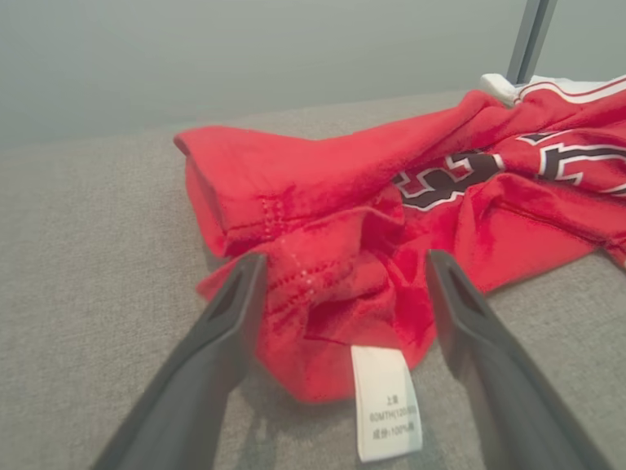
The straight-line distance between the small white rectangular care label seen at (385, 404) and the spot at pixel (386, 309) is 29 mm.
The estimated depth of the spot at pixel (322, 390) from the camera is 119 mm.
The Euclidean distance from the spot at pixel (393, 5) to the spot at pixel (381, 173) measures 527 mm.
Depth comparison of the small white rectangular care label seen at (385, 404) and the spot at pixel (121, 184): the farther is the spot at pixel (121, 184).
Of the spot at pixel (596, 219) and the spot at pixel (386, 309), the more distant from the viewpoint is the spot at pixel (596, 219).
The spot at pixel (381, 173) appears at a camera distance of 154 mm.
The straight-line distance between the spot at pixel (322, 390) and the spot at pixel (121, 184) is 180 mm.
